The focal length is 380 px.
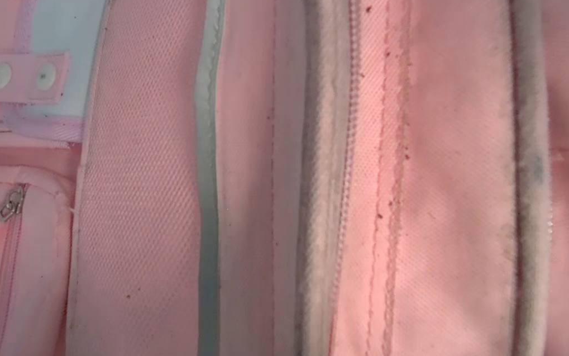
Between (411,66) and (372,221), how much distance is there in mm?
37

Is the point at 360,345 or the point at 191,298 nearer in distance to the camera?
the point at 360,345

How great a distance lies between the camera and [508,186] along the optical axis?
0.080m

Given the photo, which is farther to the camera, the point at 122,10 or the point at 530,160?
the point at 122,10

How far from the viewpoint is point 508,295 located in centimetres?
8.4

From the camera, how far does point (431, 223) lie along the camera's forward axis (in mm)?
91

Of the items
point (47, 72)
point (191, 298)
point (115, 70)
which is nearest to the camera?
point (191, 298)

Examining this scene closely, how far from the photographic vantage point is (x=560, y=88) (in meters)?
0.086

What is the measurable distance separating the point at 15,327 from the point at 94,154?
0.089 meters

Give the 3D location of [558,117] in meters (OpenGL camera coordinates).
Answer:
(0.067, 0.014, -0.087)

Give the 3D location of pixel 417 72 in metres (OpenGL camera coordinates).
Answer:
(0.033, 0.024, -0.089)

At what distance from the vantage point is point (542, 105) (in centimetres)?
7.6

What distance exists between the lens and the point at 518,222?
0.261ft

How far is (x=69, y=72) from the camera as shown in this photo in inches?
7.35

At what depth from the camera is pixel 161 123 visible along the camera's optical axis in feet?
0.436

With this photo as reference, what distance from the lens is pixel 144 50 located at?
0.142m

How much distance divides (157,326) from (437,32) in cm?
12.0

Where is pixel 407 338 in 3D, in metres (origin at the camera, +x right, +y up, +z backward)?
(0.032, -0.038, -0.096)

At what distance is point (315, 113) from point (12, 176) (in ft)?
0.592

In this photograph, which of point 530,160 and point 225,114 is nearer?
point 530,160

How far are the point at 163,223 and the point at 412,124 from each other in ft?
0.282

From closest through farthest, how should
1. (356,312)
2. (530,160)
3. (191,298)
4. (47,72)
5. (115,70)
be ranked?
(530,160), (356,312), (191,298), (115,70), (47,72)
